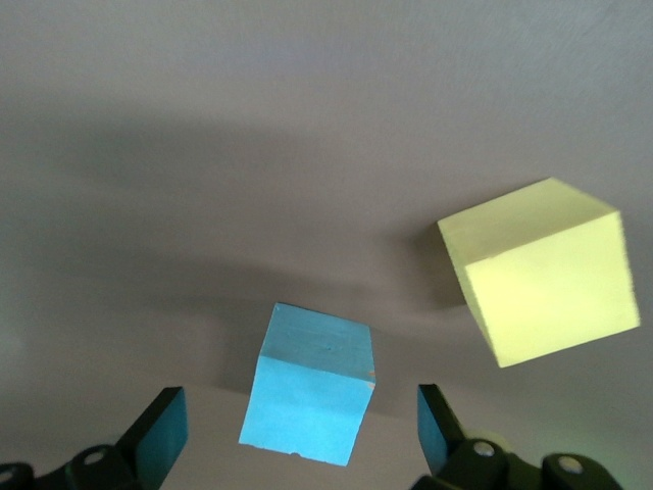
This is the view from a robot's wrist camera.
[request] Placing cropped thumbnails of the blue block @ <313, 380> and the yellow foam cube @ <538, 255> side by side in their original left-to-right order, which would be at the right end, the blue block @ <313, 380> or the yellow foam cube @ <538, 255>?
Options: the blue block | the yellow foam cube
[reply] the yellow foam cube
[request] To narrow the gap between the yellow foam cube @ <538, 255> and the blue block @ <313, 380> by nudging only the blue block @ <313, 380>, which side of the blue block @ <313, 380> do you touch, left or right, in the camera's view?
Options: left | right
[reply] left
